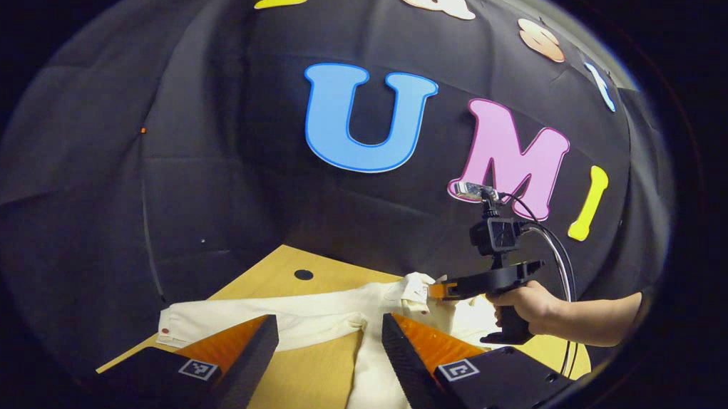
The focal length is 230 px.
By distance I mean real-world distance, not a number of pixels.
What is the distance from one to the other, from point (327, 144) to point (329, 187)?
0.137m

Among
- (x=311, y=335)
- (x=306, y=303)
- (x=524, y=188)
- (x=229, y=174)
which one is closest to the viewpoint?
(x=311, y=335)

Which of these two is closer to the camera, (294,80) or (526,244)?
(294,80)

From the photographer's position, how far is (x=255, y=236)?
28.03 inches

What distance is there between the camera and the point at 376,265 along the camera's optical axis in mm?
696

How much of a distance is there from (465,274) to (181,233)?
3.080ft

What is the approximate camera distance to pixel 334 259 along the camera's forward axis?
0.715 meters

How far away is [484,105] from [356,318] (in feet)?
2.209

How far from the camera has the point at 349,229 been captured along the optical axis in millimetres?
666

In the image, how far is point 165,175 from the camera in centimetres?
48.2

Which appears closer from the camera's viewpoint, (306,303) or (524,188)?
(306,303)

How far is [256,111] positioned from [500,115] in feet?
2.214

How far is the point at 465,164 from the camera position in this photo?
0.550m

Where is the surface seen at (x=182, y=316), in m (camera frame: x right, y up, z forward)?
(-0.339, -0.245, 0.279)

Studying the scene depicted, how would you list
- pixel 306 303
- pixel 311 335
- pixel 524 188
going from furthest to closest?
pixel 524 188
pixel 306 303
pixel 311 335

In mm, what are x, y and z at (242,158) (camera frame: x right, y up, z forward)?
(-365, 165, 609)

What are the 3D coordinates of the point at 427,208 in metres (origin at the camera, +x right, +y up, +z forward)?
(0.174, -0.011, 0.606)

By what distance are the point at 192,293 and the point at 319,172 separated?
0.699 m

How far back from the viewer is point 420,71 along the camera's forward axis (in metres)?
0.482

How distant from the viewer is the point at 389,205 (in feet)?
2.029

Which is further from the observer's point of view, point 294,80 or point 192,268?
point 192,268

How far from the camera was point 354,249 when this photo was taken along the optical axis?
689mm

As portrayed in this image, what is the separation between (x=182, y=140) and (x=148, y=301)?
2.100 feet
